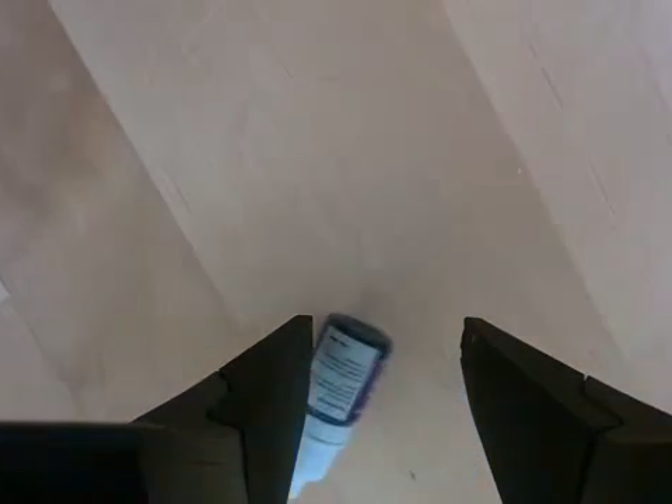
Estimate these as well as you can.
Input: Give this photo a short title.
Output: Small bottle by a robot gripper
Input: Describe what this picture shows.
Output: A black two-fingered gripper is held above a pale wood-look surface, with a small dark-and-white bottle with a printed label lying by one of its fingers.
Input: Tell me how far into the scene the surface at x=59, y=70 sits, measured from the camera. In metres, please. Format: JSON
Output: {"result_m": 0.125}
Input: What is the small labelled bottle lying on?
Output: A pale wood-look surface
